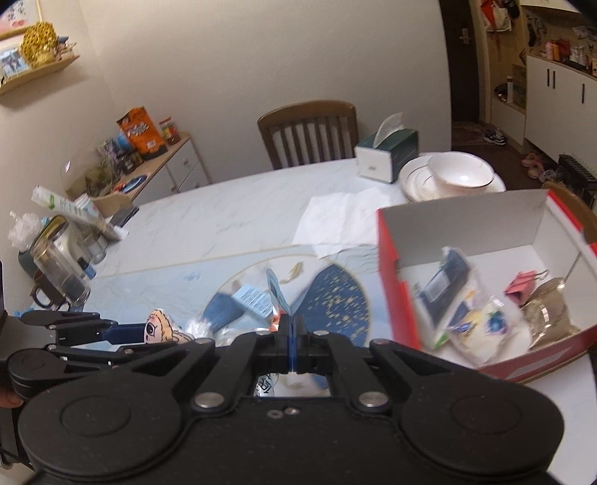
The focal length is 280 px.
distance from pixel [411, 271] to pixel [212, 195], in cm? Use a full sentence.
The vector from pixel [411, 271] to pixel [212, 195] has a length of 52.9 cm.
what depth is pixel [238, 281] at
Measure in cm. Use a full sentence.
Pixel [238, 281] lies at roughly 44.2 cm from the camera.
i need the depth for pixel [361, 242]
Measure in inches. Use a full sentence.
Seen from the camera, pixel [361, 242] lies at a depth of 17.2 in.
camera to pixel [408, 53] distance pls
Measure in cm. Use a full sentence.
The depth of pixel [408, 53] is 90.4 cm.
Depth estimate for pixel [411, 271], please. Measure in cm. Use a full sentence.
From the viewpoint of this photo, pixel [411, 271] is 36.8 cm away.
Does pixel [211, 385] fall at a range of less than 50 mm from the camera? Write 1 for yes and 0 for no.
0
